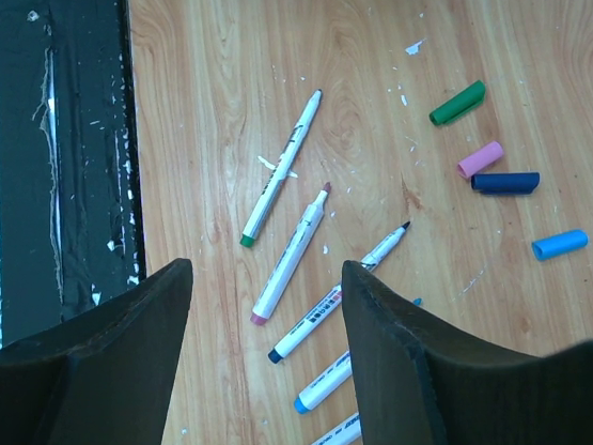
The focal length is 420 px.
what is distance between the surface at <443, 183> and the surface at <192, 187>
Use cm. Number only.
18.6
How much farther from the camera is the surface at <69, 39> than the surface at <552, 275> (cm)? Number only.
6.8
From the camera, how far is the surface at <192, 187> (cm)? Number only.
31.9
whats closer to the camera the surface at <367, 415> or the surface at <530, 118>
surface at <367, 415>
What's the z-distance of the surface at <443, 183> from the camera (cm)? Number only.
29.8
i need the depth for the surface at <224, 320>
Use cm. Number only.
30.2
